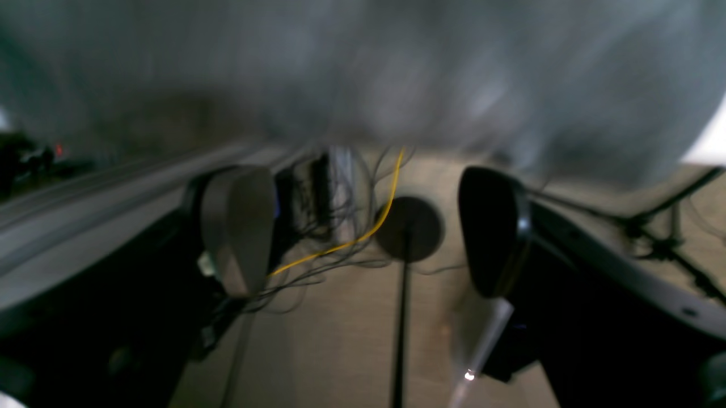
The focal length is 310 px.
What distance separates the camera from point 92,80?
0.444ft

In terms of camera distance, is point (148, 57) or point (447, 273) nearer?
point (148, 57)

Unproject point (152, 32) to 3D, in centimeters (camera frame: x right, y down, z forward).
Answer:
(-8.5, -6.9, 12.4)

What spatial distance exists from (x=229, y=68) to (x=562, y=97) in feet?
0.421

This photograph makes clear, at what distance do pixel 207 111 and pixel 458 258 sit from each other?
92.6 cm

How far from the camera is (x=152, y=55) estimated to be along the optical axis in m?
0.128

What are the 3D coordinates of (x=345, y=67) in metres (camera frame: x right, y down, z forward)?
(-0.007, -0.053, 0.119)

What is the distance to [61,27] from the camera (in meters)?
0.128

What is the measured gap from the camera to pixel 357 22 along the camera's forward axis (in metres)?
0.112

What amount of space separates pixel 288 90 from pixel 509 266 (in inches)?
4.08

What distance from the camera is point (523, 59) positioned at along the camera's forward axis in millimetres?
109

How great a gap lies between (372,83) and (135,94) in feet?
0.344

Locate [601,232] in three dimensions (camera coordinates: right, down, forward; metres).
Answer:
(0.657, 0.078, 0.856)

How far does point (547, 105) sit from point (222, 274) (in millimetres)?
122

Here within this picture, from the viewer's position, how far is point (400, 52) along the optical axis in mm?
114

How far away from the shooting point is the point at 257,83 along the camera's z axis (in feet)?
0.415

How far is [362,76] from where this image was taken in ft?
0.393

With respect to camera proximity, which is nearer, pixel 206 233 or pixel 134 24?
pixel 206 233

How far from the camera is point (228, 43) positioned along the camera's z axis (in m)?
0.121

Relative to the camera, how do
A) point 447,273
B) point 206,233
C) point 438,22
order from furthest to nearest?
point 447,273 > point 438,22 > point 206,233

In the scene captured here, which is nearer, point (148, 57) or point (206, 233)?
point (206, 233)

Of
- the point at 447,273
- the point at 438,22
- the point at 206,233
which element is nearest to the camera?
the point at 206,233

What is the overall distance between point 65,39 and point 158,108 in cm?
4.5
